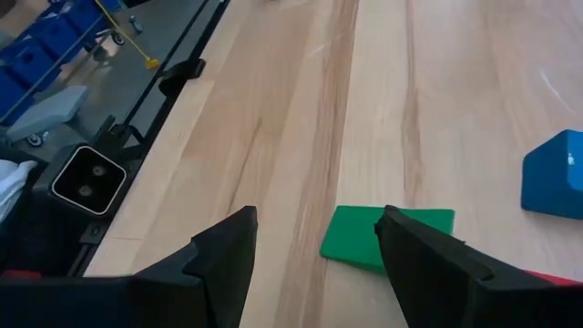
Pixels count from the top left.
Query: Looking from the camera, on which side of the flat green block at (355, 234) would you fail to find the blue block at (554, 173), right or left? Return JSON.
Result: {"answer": "left"}
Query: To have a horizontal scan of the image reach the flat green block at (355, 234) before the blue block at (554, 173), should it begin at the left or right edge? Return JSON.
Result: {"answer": "left"}
